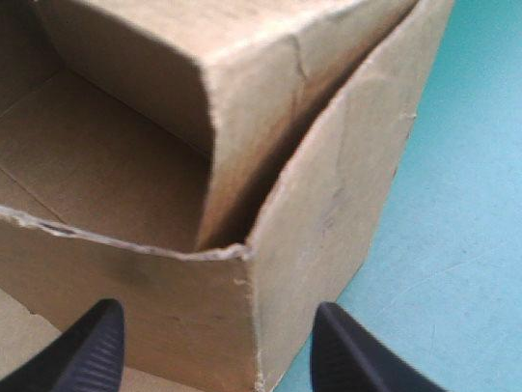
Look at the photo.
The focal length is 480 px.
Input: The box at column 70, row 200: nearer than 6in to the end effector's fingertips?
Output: no
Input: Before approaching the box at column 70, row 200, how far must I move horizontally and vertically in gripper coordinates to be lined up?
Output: 3.6in left / 1.2in down
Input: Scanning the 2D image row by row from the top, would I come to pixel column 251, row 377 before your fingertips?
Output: no
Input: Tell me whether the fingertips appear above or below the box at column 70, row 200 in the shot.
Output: below
